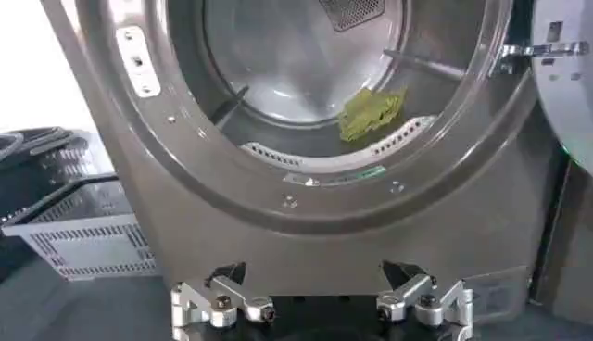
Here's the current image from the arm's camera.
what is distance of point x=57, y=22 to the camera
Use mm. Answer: 29 millimeters
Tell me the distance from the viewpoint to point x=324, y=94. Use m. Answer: 0.085 meters
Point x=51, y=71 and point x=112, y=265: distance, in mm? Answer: 60 millimeters
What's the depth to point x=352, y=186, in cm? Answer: 3.9 centimeters
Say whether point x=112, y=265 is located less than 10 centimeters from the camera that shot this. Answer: yes
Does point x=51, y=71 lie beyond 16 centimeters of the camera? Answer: no
